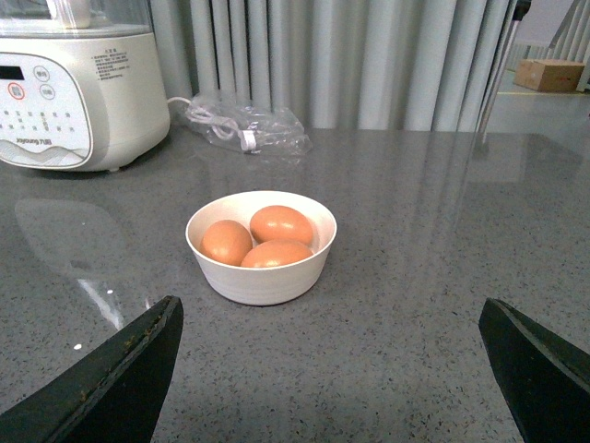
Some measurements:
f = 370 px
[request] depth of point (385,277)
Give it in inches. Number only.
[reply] 12.3
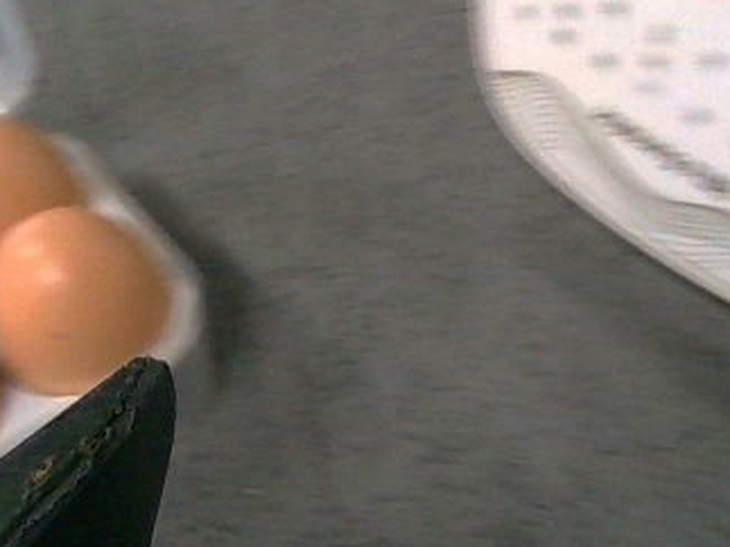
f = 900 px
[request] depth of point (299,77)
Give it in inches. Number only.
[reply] 13.8
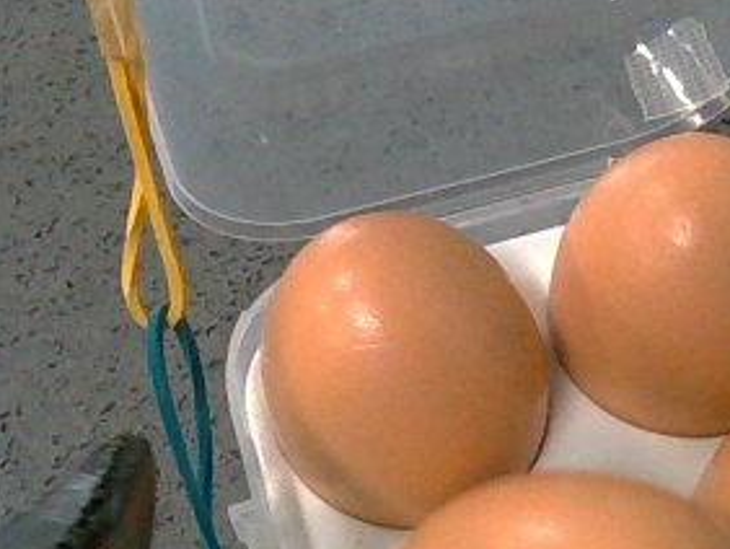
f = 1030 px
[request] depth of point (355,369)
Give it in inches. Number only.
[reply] 5.4
